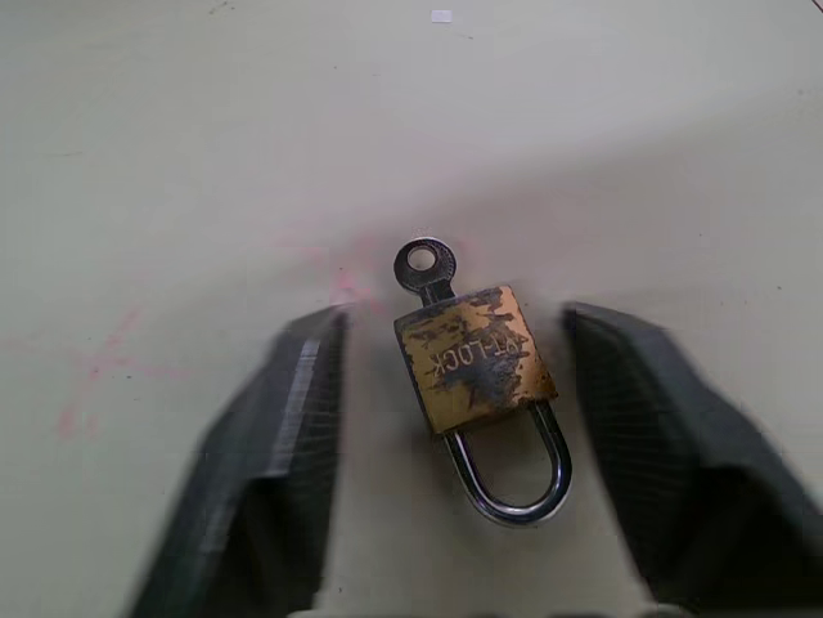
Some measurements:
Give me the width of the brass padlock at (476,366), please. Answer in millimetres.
23
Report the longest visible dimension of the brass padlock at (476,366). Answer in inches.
2.4
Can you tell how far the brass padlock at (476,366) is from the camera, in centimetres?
9.1
